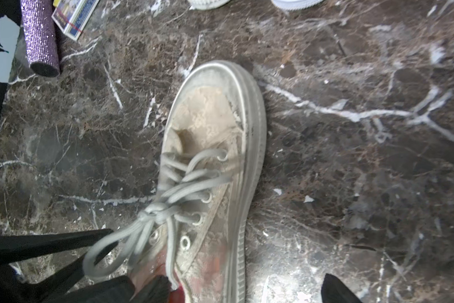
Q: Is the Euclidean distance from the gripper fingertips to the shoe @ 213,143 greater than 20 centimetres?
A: No.
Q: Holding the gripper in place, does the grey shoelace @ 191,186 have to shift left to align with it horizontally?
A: No.
